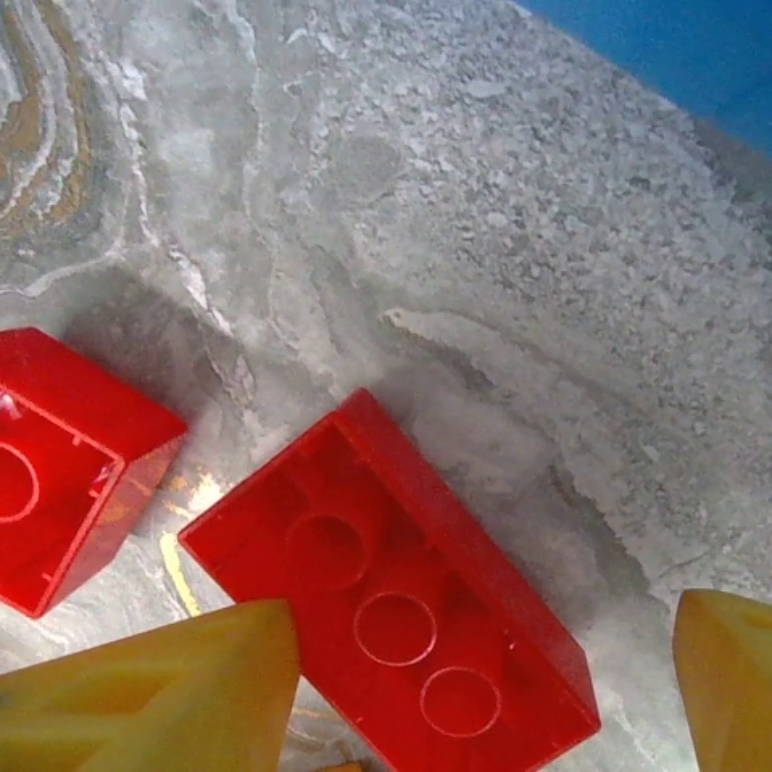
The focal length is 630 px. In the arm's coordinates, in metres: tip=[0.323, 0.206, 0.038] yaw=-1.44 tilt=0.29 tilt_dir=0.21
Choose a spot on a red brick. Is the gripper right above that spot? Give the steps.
Red brick: at (390, 619)
Where the gripper would land: (487, 601)
Offset right in the picture ≈ -0.014 m
Offset up in the picture ≈ -0.002 m
Picture right, in the arm's axes = (cos(yaw), sin(yaw)) = (cos(-1.44), sin(-1.44)) = (0.130, -0.991)
Picture up, in the arm's axes = (-sin(yaw), cos(yaw)) = (0.991, 0.130)
Move = offset right × picture right + offset up × picture up = -0.014 × (0.130, -0.991) + (-0.002) × (0.991, 0.130) = (-0.004, 0.014) m
Target = tip + move = (0.323, 0.206) + (-0.004, 0.014) = (0.319, 0.220) m
Distance to move = √((-0.004)² + 0.014²) = 0.015 m
Lined up (within 0.02 m)? 0.015 < 0.02, so yes
